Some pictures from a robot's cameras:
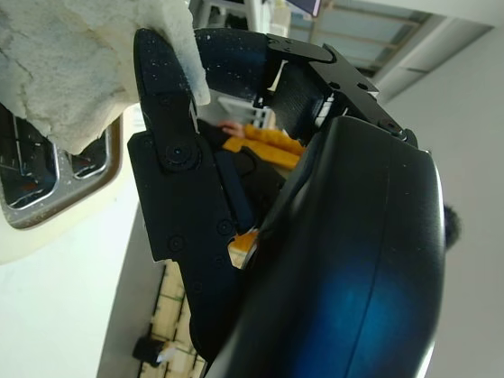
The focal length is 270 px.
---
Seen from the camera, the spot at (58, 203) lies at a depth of 157 millimeters.
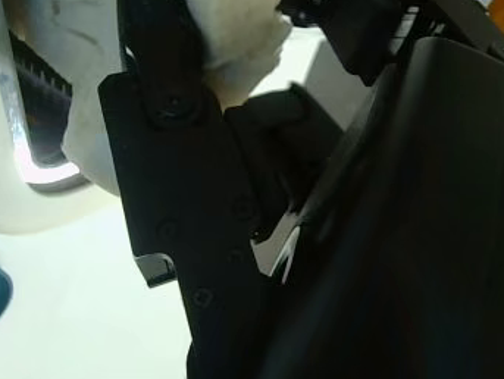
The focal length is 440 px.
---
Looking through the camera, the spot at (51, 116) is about 167 millimeters away.
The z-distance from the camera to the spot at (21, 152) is 151 millimeters.
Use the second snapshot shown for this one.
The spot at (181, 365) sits 706 millimeters from the camera.
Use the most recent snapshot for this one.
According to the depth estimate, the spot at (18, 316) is 411 millimeters from the camera.
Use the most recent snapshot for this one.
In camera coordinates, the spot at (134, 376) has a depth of 617 millimeters.
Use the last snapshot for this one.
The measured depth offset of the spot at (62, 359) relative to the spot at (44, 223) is 313 millimeters.
